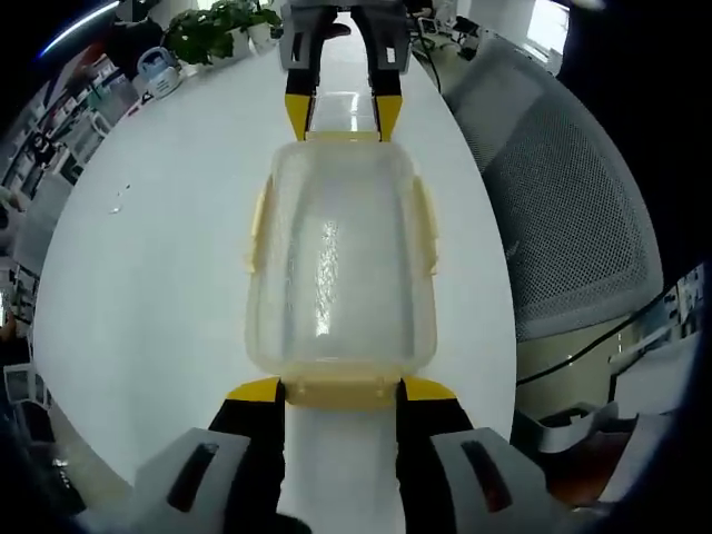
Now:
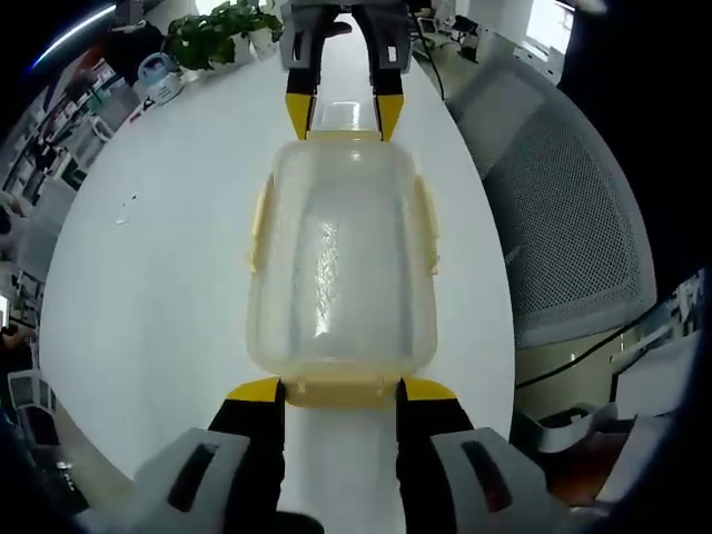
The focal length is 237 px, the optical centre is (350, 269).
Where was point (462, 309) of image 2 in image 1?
[461, 303]
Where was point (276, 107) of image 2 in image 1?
[275, 105]
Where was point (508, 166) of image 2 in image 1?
[508, 159]
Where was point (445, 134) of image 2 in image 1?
[443, 127]
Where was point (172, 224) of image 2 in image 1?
[166, 215]
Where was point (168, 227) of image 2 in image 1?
[162, 219]
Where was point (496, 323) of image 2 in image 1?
[497, 318]
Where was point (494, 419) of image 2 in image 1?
[494, 420]
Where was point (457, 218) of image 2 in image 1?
[456, 210]
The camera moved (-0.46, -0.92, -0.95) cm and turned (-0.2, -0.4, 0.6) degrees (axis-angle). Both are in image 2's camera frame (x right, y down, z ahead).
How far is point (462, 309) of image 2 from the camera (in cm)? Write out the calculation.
Same point in image 1: (461, 303)
Lens distortion: too large to triangulate
Depth by eye ≈ 20.9 cm
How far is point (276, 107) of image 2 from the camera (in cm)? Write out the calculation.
Same point in image 1: (275, 105)
Lens distortion: too large to triangulate
Depth by eye ≈ 34.7 cm
